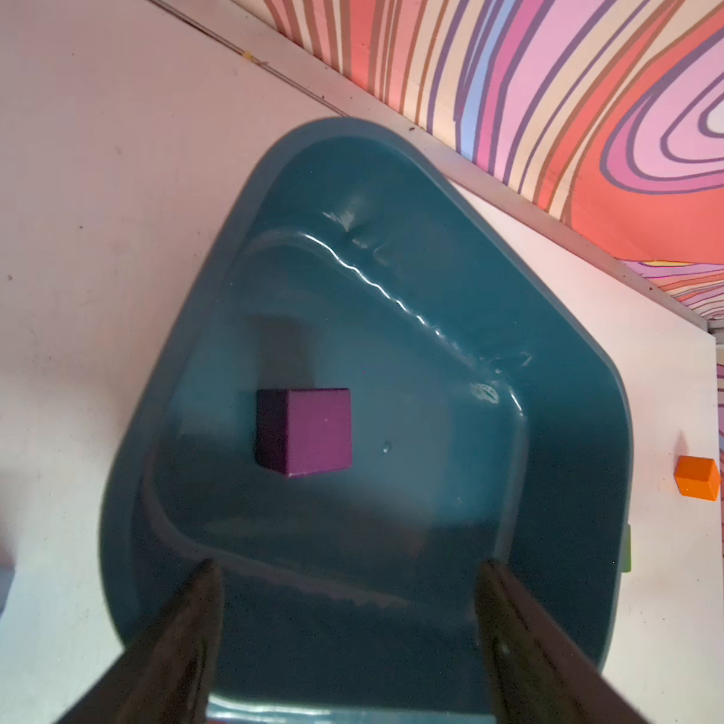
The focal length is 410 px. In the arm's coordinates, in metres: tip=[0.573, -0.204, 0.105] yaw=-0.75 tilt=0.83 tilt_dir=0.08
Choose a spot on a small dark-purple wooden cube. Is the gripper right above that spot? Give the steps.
Small dark-purple wooden cube: pixel (312, 429)
Going straight down, the gripper lands at: (227, 513)
Offset right in the image ≈ 0.022 m
Offset up in the image ≈ 0.030 m
Image right, in the arm's axes = (cos(yaw), sin(yaw)) = (cos(-0.75), sin(-0.75)) = (0.732, -0.682)
Image up, in the arm's axes = (-sin(yaw), cos(yaw)) = (0.682, 0.732)
Move = offset right * image right + offset up * image up = 0.022 * (0.732, -0.682) + 0.030 * (0.682, 0.732) = (0.037, 0.007) m
Goal = tip + move = (0.573, -0.204) + (0.037, 0.007) = (0.610, -0.197) m
Length of the move = sqrt(0.037^2 + 0.007^2) = 0.038 m
Lined up (within 0.02 m)? 0.038 >= 0.02, so no
